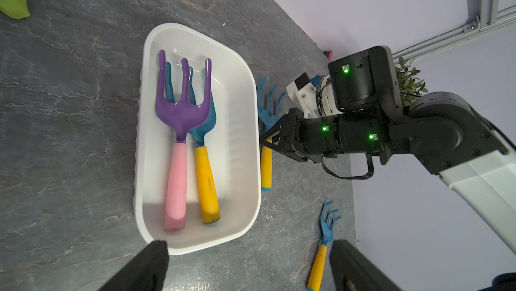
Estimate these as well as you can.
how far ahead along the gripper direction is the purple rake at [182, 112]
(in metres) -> 0.185
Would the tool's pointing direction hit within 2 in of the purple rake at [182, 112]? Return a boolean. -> false
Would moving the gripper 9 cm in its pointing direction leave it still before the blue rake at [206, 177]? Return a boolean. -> true
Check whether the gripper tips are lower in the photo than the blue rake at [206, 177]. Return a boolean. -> true
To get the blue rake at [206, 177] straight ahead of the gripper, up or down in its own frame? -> down
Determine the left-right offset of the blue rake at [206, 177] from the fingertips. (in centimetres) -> left 5.5
